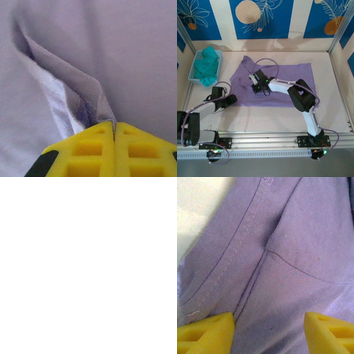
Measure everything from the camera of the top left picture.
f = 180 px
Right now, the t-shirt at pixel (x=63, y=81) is 5 centimeters from the gripper tips.
